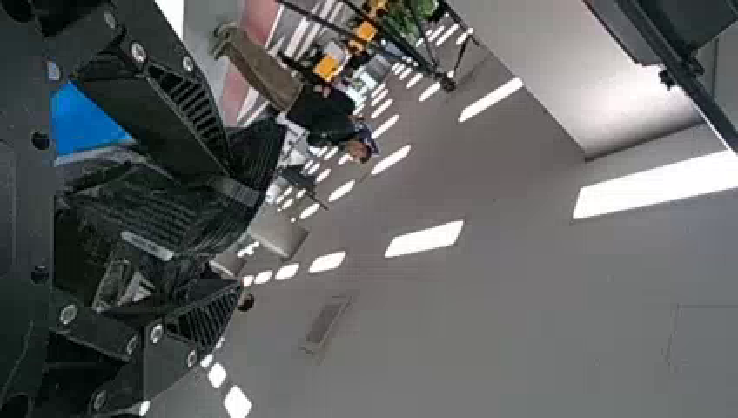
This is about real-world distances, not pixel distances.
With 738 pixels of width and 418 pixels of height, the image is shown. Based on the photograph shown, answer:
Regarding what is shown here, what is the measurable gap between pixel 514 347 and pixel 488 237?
108.8cm

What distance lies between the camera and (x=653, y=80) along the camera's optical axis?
208.1 centimetres

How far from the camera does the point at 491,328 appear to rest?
2.405m

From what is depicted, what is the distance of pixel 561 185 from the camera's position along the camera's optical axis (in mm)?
2765

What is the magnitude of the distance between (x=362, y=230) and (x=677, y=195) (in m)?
4.077

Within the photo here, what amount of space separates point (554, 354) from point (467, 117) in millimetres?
3936

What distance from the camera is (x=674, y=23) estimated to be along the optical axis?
49.44 inches

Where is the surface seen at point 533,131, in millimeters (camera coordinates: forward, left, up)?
(3596, -1571, 730)

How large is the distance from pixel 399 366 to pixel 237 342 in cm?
453.3

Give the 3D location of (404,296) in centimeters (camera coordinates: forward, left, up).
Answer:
(353.0, -32.9, -83.8)

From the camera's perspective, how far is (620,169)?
2.407m

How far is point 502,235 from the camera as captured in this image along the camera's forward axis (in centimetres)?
294.4

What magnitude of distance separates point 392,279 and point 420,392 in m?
1.484

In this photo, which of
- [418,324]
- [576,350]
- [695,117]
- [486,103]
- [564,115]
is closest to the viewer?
[576,350]

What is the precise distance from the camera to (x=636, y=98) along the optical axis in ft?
7.213

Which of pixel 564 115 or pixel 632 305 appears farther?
pixel 564 115

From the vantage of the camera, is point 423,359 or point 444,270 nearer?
point 423,359

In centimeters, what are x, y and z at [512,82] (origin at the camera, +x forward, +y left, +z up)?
(480.2, -183.1, 160.0)

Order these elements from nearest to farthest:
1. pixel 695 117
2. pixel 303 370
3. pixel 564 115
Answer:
pixel 695 117, pixel 564 115, pixel 303 370

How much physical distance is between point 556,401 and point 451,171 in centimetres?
309.8

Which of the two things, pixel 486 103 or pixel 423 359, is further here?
pixel 486 103

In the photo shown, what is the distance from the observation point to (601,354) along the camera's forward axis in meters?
1.747

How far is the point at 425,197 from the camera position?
4.647 meters
